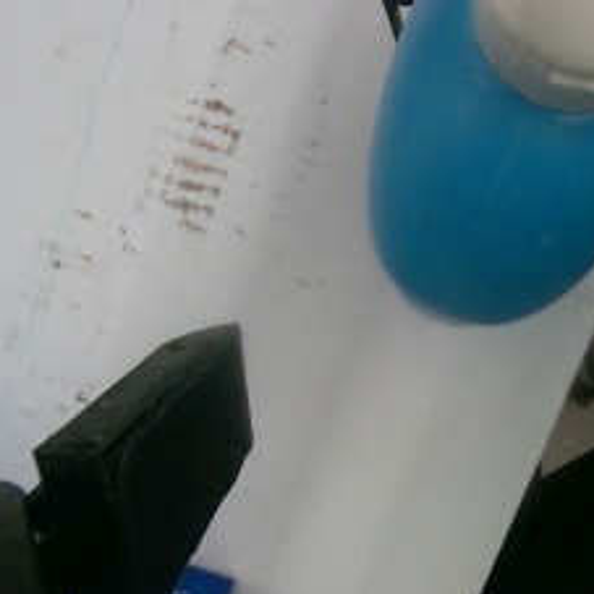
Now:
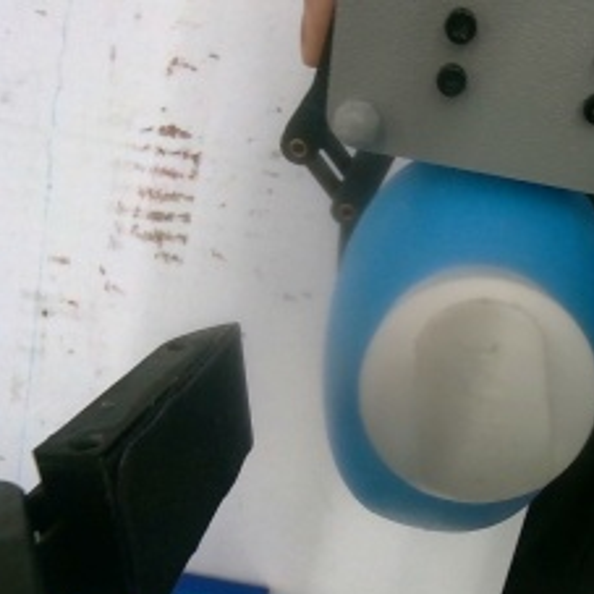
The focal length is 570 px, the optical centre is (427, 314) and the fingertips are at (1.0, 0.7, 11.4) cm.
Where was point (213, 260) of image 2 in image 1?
[235, 236]
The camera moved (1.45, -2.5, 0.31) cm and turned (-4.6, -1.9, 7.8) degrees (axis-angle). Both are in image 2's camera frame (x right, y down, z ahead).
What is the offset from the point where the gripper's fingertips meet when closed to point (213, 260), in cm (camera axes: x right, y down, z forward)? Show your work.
Match in image 1: (235, 236)
Lens distortion: small
With the camera's turn undone = (235, 236) rotated by (4.6, 1.9, -7.8) degrees = (242, 216)
Disparity in y = 216 − 260 = -44 px
Pixels from centre = 216 − 314 = -98 px
Depth = (focal length × move down − pixels from centre × move ahead) / disparity = (570 × (-2.5) − (-98) × 0.31) / (-44) = (-1425 − (-30.38)) / (-44) = -1394.62 / (-44) = 31.7 cm
Right of the camera = (x − centre x) × depth / focal length = (213 − 427) × 31.7 / 570 = -11.9 cm
Down from the camera = (y − centre y) × depth / focal length = (260 − 314) × 31.7 / 570 = -3.0 cm
Offset = (right, down, depth) − fingertips = (-11.9, -3.0, 31.7) − (1.0, 0.7, 11.4) = (-12.9, -3.7, 20.3) cm
Would closing now pinch that exact spot? no
